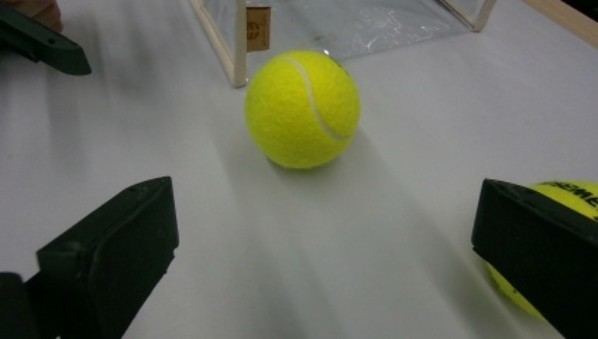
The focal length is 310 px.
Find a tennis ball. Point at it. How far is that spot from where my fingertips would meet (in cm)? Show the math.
Where the fingertips would meet: at (322, 186), depth ≈ 11.2 cm
Tennis ball: at (302, 99), depth ≈ 15.0 cm
Forward = object depth - fingertip depth = 15.0 - 11.2 = 3.8 cm
Right of the fingertips ≈ -0.7 cm
Down from the fingertips ≈ -4.0 cm
Distance = √(forward² + right² + down²) = √(3.8² + (-0.7)² + (-4.0)²) = 5.6 cm
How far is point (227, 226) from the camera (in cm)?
17.4
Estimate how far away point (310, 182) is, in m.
0.193
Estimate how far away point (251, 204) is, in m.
0.183
